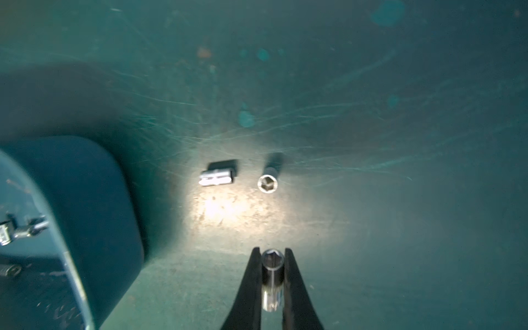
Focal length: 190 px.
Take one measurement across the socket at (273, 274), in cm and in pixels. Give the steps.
Actual size ≈ 3.0 cm
Opposite edges: (273, 249), (273, 311)
Size in the image = 311 - 249 = 62 px
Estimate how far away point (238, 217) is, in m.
0.167
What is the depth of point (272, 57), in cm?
13.5
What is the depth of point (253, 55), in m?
0.136
